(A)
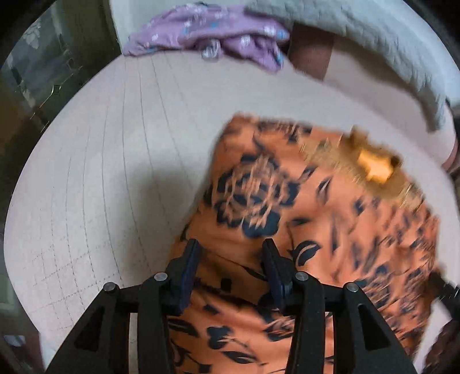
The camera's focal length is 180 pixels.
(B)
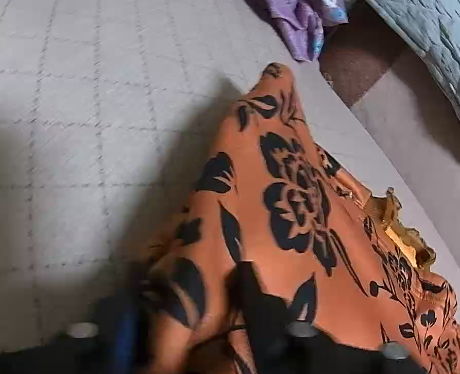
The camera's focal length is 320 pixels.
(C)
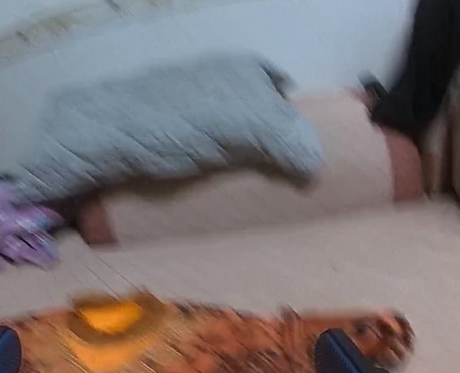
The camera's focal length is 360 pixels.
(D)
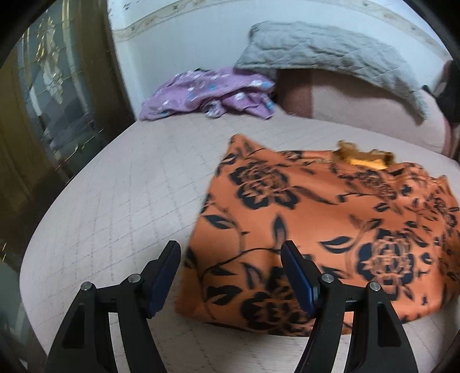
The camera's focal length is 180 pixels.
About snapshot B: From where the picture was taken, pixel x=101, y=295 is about 4.5 inches away.
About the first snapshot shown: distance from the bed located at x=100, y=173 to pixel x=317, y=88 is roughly 17.0 inches
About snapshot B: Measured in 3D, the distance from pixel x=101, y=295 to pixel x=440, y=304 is 12.8 inches.
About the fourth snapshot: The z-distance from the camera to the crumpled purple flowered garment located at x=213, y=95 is 15.5 inches.
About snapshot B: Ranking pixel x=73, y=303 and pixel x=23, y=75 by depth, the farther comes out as pixel x=23, y=75.
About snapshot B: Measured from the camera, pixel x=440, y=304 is 10.3 inches away.
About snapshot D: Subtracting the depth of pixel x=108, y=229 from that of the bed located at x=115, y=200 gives 1.7 inches.
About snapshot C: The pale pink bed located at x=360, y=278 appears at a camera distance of 20.4 inches.
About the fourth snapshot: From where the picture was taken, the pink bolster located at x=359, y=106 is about 14.2 inches away.
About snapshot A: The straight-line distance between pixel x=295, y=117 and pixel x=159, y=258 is 10.3 inches.
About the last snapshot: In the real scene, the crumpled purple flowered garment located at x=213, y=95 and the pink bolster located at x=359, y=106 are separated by 16.8 inches, point to point.
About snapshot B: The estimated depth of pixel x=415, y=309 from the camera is 10.3 inches.
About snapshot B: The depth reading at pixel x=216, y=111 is 8.7 inches.
